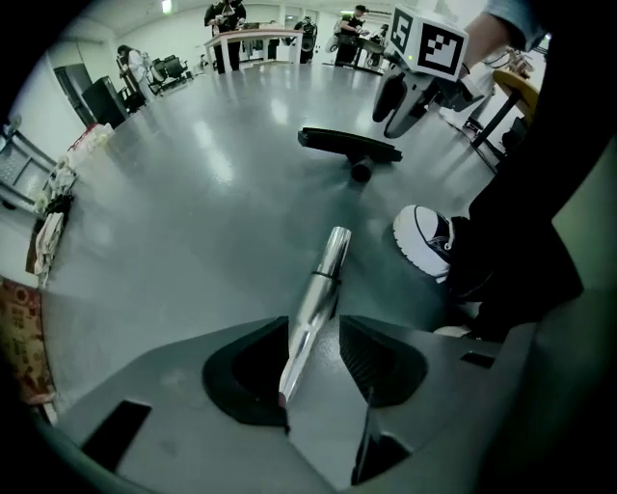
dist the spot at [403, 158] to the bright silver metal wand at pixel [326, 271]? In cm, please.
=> 39.8 cm
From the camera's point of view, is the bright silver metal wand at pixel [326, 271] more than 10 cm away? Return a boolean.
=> True
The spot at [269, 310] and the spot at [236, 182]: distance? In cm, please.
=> Somewhere around 24.8 cm.
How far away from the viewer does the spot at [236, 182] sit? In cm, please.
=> 25.9 cm or so.
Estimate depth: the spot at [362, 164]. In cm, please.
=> It's roughly 24.4 cm from the lens.
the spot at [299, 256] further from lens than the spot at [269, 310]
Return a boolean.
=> True
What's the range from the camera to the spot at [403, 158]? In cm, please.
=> 33.3 cm.
